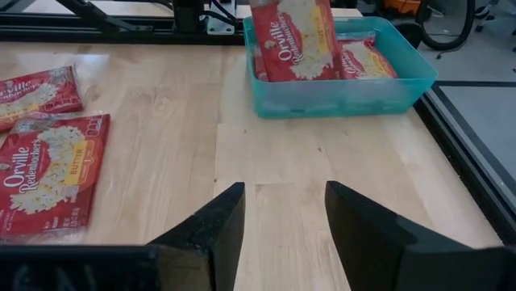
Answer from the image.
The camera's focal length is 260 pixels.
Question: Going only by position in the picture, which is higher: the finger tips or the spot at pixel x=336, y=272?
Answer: the finger tips

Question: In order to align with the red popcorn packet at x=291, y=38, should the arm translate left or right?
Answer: right

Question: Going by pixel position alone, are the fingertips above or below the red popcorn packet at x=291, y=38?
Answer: below

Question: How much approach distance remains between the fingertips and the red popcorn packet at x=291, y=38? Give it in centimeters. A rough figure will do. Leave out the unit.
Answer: 29

